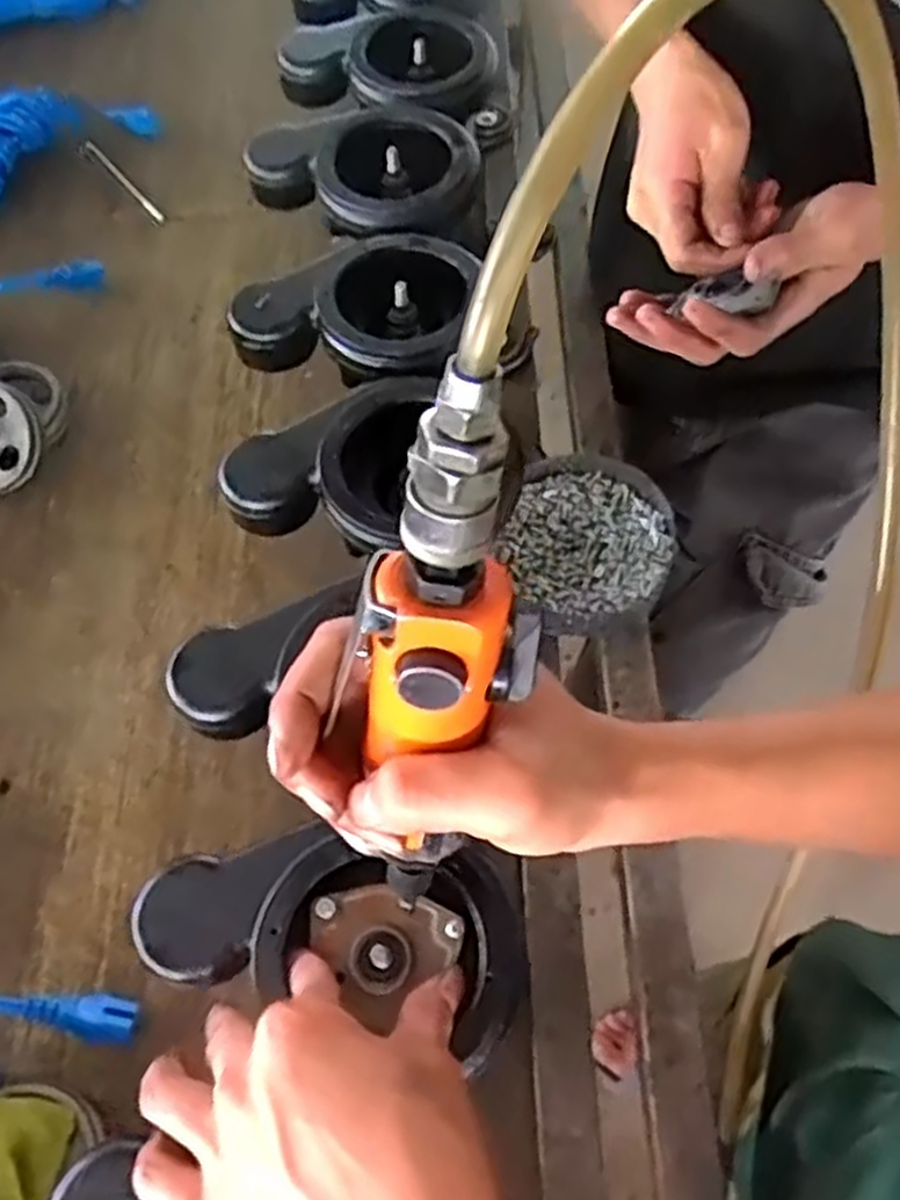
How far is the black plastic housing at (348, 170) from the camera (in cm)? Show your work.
Endpoints: (245, 167), (481, 167)
True span ≈ 17.1 cm
Apparent span = 481 - 245 = 236 px
Focal length ≈ 900 px
Distance from the camera = focal length × true span / apparent span = 900 × 17.1 / 236 = 65.2 cm
